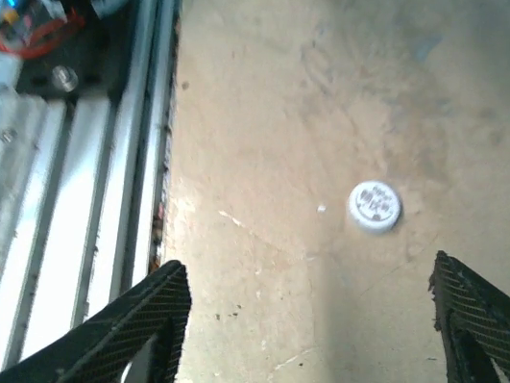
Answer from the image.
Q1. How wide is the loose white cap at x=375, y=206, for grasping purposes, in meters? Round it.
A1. Around 0.03 meters, I'd say.

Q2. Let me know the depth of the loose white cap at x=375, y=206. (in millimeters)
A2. Depth: 218 millimeters.

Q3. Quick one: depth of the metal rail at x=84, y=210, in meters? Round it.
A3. It's roughly 0.22 meters from the lens.

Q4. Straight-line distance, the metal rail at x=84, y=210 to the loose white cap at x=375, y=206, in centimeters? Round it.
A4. I get 17 centimeters.

